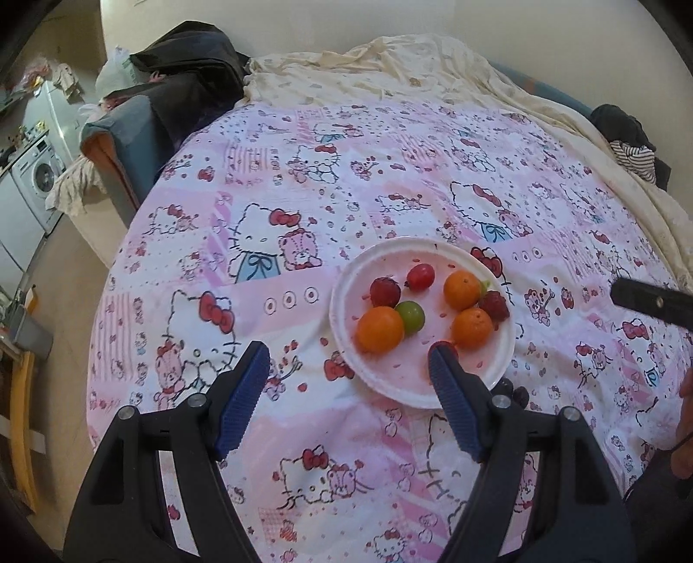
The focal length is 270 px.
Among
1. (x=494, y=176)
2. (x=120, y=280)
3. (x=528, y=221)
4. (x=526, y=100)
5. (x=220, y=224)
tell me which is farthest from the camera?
(x=526, y=100)

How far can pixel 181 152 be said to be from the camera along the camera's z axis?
347mm

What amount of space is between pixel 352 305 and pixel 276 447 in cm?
15.7

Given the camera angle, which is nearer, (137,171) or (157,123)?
(137,171)

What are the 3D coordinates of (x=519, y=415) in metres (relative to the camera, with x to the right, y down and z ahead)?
(0.052, 0.042, 0.061)

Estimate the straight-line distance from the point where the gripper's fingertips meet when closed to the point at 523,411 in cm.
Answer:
8.8

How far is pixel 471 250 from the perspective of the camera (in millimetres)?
314

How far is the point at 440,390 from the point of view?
96 mm

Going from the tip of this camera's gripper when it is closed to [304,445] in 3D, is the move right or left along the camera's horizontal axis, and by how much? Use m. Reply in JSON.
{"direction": "left", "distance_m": 0.035}

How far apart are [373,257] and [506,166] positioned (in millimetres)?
410

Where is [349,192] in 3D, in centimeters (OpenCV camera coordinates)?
(0.1, -12.8, 38.7)

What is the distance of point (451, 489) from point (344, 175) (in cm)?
43.9

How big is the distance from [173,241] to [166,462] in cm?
25.1

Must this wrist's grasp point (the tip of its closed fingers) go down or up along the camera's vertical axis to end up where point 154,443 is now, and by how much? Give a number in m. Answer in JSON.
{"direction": "down", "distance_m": 0.017}

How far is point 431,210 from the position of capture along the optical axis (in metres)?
0.366

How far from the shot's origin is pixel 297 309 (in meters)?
0.264

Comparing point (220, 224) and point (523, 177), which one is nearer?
point (220, 224)

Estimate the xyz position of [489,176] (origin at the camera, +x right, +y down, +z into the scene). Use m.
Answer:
(0.268, -0.192, 0.430)

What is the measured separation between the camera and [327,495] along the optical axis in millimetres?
160

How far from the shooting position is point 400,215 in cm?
35.6

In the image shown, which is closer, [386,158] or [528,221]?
[528,221]

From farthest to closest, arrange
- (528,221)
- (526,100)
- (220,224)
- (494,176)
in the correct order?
1. (526,100)
2. (494,176)
3. (528,221)
4. (220,224)

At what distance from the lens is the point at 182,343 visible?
22.5 centimetres

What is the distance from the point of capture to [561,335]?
0.811 ft

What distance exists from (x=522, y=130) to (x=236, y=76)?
1068 mm

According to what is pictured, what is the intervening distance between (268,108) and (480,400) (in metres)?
0.809

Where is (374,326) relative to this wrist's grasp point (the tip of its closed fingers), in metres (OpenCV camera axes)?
(0.023, 0.008, 0.100)
